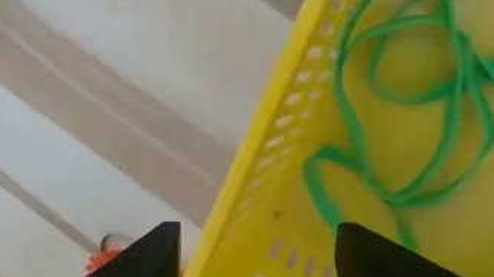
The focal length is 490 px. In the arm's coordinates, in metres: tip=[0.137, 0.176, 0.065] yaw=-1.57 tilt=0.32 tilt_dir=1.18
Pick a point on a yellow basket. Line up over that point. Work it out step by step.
Yellow basket: at (415, 59)
Where the gripper would land: (304, 160)
Offset right in the picture ≈ 0.036 m
Offset up in the picture ≈ 0.037 m
Picture right, in the arm's axes = (cos(yaw), sin(yaw)) = (cos(-1.57), sin(-1.57)) = (0.001, -1.000)
Picture up, in the arm's axes = (-sin(yaw), cos(yaw)) = (1.000, 0.001)
Move = offset right · picture right + offset up · picture up = 0.036 · (0.001, -1.000) + 0.037 · (1.000, 0.001) = (0.037, -0.036) m
Target = tip + move = (0.137, 0.176) + (0.037, -0.036) = (0.174, 0.140) m
Length of the move = √(0.037² + (-0.036)²) = 0.052 m
Lined up already (within 0.02 m)? 0.052 ≥ 0.02, so no
